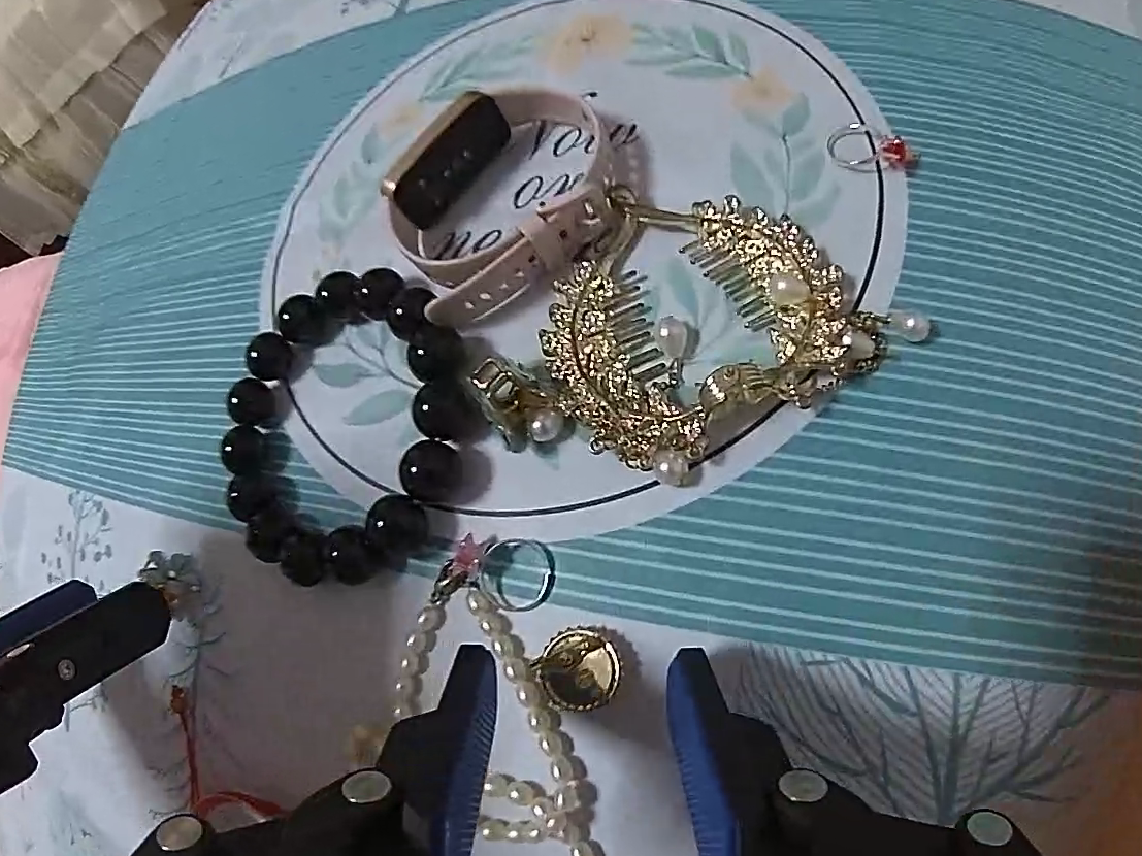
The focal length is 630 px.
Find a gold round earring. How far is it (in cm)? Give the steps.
Location: (582, 669)
Edge pixels: (560, 633), (602, 706)
Span in the image = √((602 - 560)² + (706 - 633)²) = 84 px
Real span ≈ 1.9 cm
Depth = focal length · real span / span in the image = 630 · 1.9 / 84 = 14.2 cm
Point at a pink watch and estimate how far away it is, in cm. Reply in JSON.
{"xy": [487, 197], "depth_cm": 17.2}
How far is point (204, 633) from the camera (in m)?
0.178
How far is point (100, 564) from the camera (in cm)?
20.5
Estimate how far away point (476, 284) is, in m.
0.149
